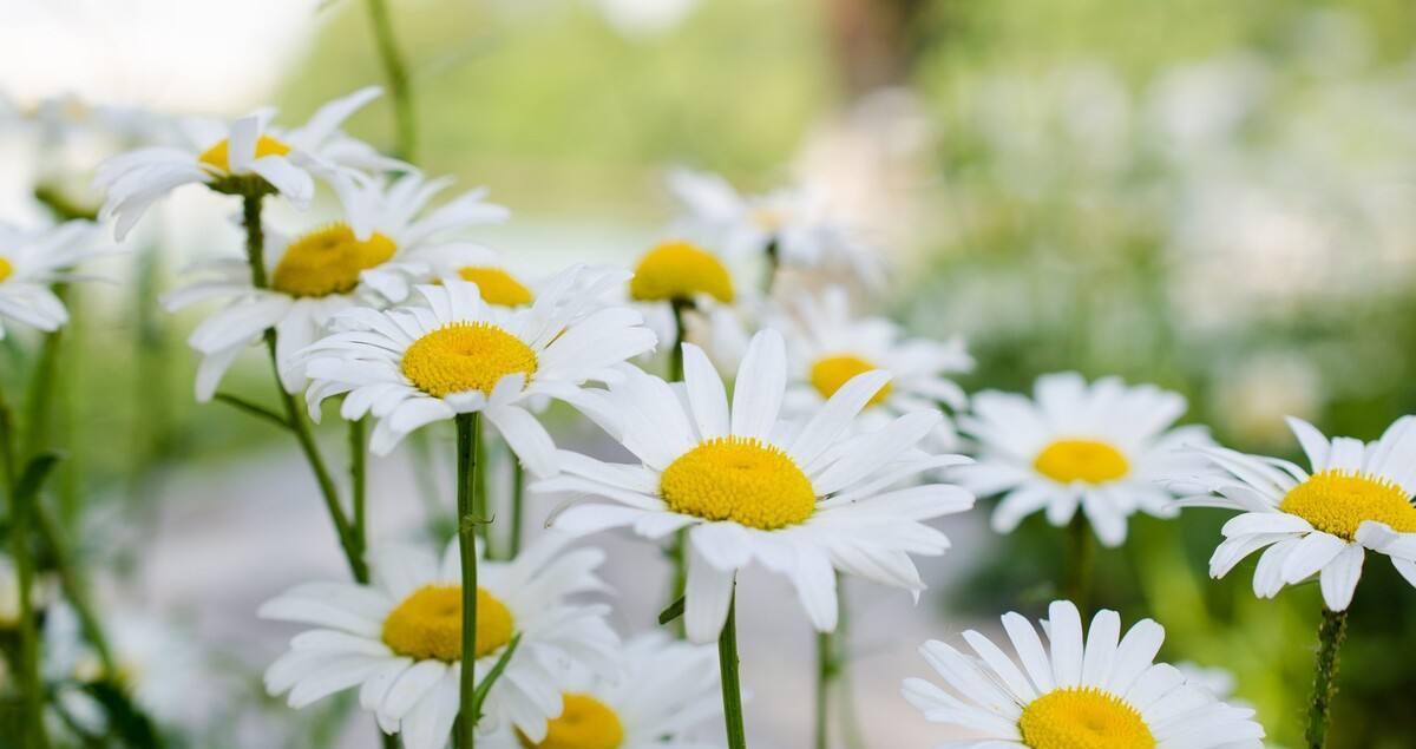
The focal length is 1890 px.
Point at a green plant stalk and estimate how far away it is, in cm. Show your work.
Location: (289, 400)
Opposite edges: (241, 196), (356, 580)
Size in pixels = √((356 - 241)² + (580 - 196)²) = 401 px
Real size ≈ 6.9 cm
Depth = focal length · real size / size in pixels = 1890 · 6.9 / 401 = 32.5 cm
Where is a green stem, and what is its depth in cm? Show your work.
Location: (466, 572)
Opposite edges: (466, 414), (469, 748)
Size in pixels = √((469 - 466)² + (748 - 414)²) = 334 px
Real size ≈ 4.9 cm
Depth = focal length · real size / size in pixels = 1890 · 4.9 / 334 = 27.7 cm
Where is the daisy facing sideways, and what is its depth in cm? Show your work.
Location: (766, 483)
Opposite edges: (562, 453), (965, 508)
Size in pixels = √((965 - 562)² + (508 - 453)²) = 407 px
Real size ≈ 6.1 cm
Depth = focal length · real size / size in pixels = 1890 · 6.1 / 407 = 28.3 cm
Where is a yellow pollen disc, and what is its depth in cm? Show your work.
Location: (738, 485)
Opposite edges: (660, 475), (814, 494)
Size in pixels = √((814 - 660)² + (494 - 475)²) = 155 px
Real size ≈ 2.3 cm
Depth = focal length · real size / size in pixels = 1890 · 2.3 / 155 = 28.0 cm
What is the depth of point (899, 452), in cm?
28.7
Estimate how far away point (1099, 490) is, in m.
0.39
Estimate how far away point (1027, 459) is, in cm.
41.3
